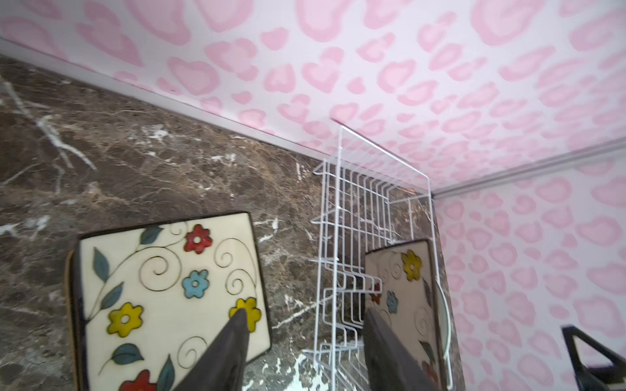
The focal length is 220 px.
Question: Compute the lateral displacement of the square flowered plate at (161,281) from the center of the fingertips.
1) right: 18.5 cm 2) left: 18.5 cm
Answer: 2

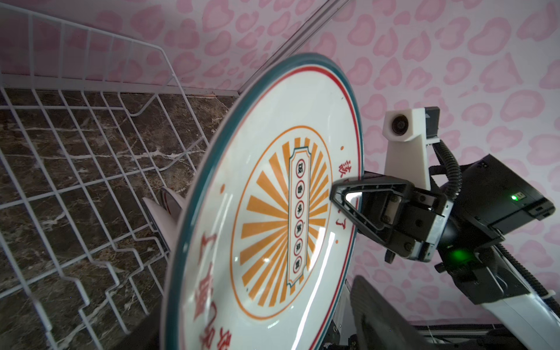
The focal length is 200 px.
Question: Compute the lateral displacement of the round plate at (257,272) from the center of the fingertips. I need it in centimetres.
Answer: left: 1.0 cm

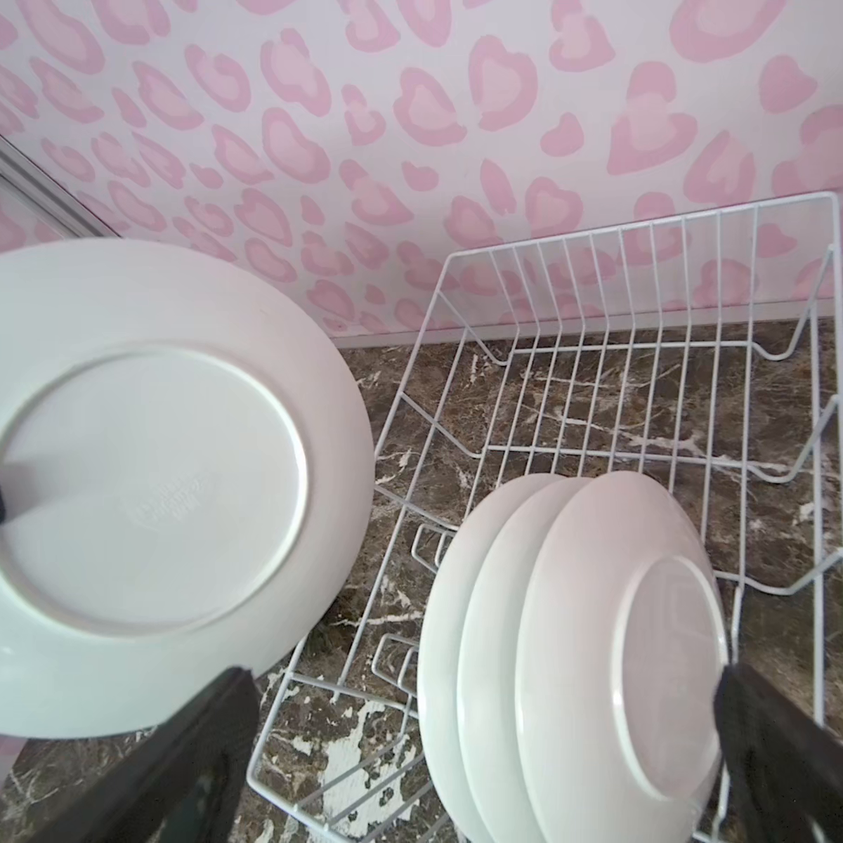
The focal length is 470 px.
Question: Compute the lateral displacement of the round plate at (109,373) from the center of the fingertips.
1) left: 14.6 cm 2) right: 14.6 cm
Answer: 1

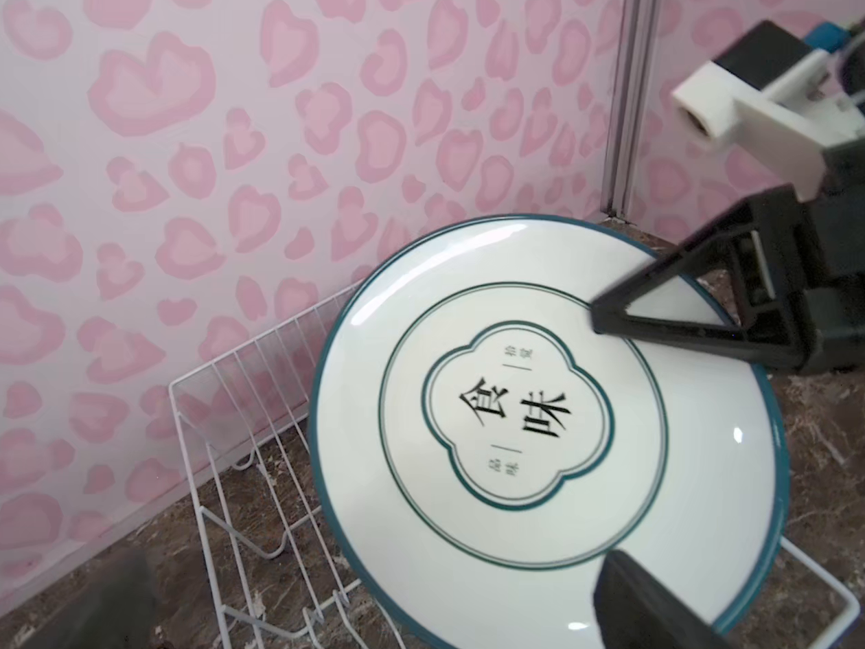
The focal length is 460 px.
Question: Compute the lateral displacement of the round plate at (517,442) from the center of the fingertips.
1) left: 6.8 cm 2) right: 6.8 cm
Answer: 2

